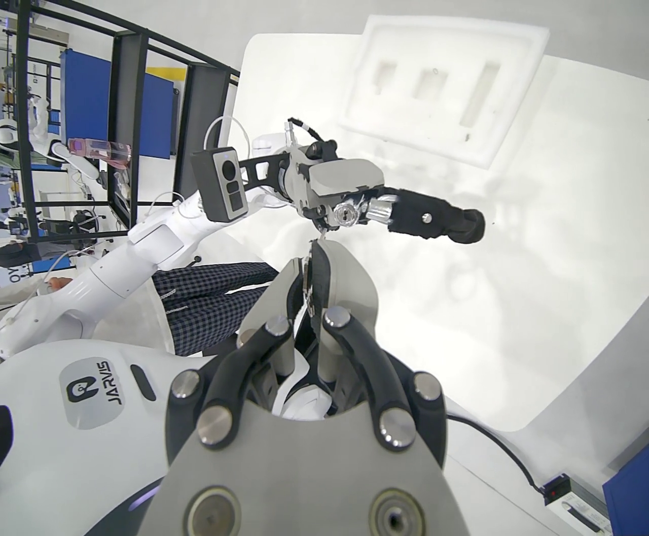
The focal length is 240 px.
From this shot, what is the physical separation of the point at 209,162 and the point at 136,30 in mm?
944

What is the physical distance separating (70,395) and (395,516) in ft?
1.279

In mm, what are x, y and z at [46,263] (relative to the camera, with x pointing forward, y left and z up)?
(3169, 3696, -49)

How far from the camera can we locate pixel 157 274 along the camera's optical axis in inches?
35.22

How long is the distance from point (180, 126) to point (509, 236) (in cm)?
152.6

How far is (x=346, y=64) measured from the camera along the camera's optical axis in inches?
20.36

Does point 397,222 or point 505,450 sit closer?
point 397,222

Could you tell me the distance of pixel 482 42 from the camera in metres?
0.340

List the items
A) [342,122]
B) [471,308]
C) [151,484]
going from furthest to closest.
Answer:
[342,122], [471,308], [151,484]

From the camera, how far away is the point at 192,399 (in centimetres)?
6.5

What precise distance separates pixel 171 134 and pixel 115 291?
1771mm

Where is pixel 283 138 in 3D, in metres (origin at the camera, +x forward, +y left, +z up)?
(0.364, 0.047, 0.183)

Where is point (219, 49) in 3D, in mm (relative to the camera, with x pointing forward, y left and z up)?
(1597, 646, 1445)

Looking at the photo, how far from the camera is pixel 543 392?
38.7 centimetres

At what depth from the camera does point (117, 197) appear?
106.0cm

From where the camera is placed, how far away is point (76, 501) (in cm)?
20.6

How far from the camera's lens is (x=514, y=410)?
419 mm

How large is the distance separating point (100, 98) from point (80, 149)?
0.939 m

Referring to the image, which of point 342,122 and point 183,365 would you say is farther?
point 342,122

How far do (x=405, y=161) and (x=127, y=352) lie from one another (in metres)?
0.591

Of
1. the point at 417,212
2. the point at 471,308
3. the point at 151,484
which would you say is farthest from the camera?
the point at 471,308

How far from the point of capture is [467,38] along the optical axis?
0.351 metres

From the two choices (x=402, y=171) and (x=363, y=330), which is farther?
(x=402, y=171)
